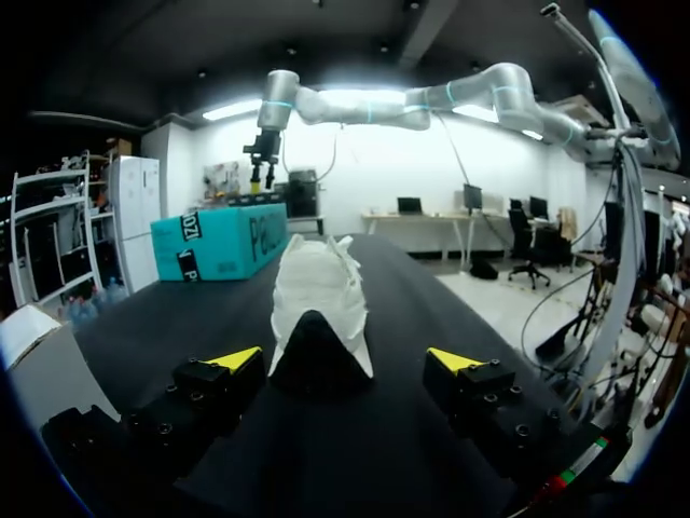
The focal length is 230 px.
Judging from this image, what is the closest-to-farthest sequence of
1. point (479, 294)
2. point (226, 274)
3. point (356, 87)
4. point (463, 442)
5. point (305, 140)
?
point (463, 442)
point (226, 274)
point (479, 294)
point (356, 87)
point (305, 140)

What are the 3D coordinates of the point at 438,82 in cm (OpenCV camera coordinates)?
(138.5, -272.6, 238.0)

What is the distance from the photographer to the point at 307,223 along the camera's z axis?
3192 millimetres

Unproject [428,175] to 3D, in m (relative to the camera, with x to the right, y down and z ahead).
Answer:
(1.234, -1.332, 3.053)

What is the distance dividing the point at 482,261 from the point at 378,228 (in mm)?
1579

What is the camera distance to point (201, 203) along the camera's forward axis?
9.943 feet

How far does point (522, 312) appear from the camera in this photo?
1607 mm

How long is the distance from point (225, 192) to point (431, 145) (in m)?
3.246

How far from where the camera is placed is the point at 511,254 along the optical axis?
3.430 metres

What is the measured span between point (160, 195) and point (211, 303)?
3497 millimetres

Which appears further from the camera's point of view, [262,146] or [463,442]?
[262,146]

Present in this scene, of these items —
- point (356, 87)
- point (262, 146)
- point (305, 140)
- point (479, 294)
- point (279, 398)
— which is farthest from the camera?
point (305, 140)

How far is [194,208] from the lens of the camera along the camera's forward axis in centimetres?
303.2

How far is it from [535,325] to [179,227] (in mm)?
2274

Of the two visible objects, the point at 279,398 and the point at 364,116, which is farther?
the point at 364,116

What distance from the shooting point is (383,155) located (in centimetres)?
298.1

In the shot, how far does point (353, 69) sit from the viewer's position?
92.89 inches

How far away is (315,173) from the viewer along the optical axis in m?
2.789

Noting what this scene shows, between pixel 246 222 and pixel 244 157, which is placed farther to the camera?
pixel 244 157

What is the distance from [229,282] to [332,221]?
284.1cm

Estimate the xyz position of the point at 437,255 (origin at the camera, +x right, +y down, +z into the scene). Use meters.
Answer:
(1.462, -0.154, 3.437)

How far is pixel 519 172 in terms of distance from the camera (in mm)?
3002

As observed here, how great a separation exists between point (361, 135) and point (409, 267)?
3.032 meters
